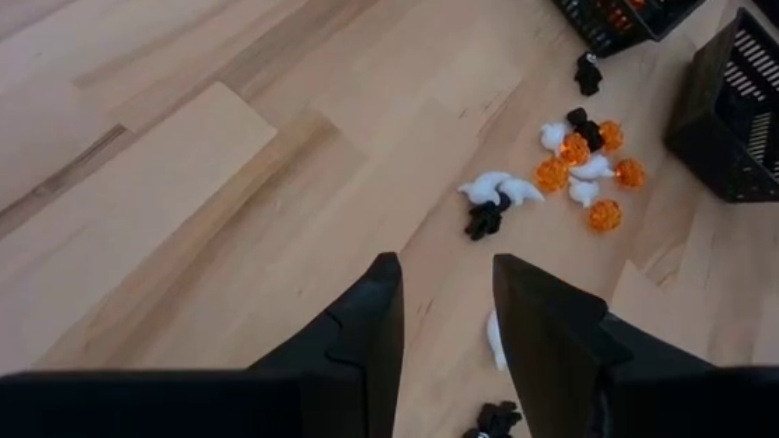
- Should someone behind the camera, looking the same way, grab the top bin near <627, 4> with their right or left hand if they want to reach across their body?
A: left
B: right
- A
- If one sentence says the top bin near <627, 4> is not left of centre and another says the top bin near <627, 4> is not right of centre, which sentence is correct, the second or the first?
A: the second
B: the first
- B
